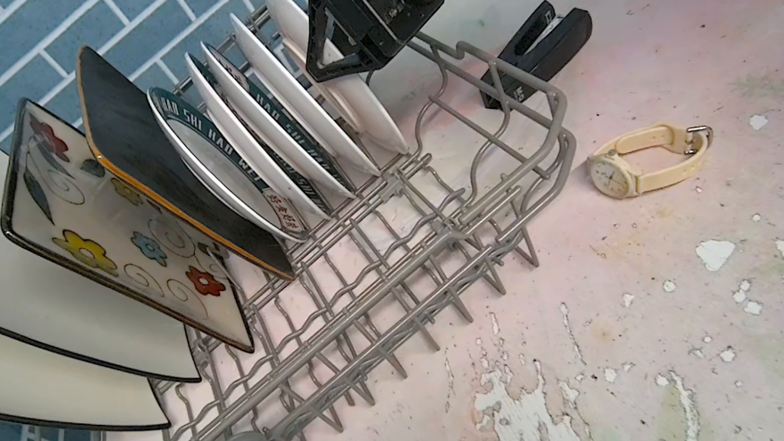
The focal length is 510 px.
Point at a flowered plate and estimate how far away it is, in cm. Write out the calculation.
Location: (77, 215)
Endpoints: (10, 163), (243, 314)
Span in pixels = √((243 − 10)² + (314 − 163)²) = 278 px
Actual span ≈ 20.7 cm
Distance = focal length × actual span ÷ span in pixels = 510 × 20.7 ÷ 278 = 38.0 cm
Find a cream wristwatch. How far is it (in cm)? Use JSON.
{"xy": [620, 180], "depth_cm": 34.6}
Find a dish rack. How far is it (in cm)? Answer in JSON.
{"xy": [473, 174], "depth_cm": 42.0}
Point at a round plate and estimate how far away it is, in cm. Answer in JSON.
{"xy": [351, 94], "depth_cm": 38.6}
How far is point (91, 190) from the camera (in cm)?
41.3
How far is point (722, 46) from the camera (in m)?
0.375
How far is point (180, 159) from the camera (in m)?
0.404
